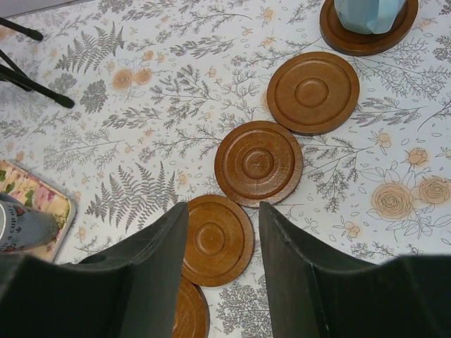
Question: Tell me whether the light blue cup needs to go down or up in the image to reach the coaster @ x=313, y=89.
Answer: Down.

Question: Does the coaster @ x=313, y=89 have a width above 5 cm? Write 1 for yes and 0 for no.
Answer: 1

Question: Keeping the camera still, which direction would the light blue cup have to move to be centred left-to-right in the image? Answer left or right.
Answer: Left.

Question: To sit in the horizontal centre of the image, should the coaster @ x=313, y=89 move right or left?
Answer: Left.

